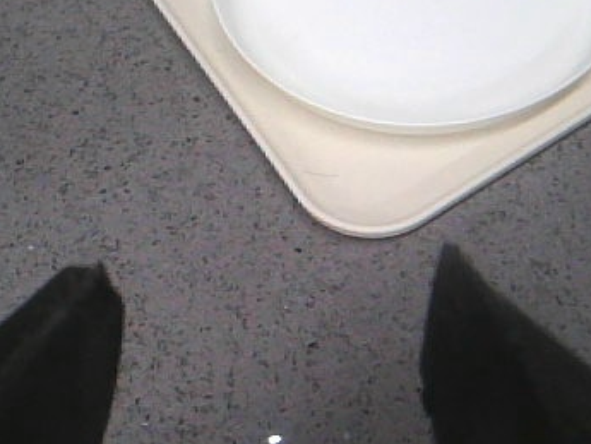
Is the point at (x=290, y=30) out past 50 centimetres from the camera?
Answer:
No.
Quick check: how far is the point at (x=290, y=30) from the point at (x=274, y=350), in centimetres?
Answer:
Approximately 14.4 centimetres.
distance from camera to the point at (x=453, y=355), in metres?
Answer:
It's roughly 0.116 metres from the lens.
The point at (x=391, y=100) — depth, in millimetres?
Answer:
Maybe 345 millimetres.
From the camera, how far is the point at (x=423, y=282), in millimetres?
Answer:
Somewhere near 313 millimetres.
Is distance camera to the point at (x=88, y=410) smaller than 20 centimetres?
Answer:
Yes.
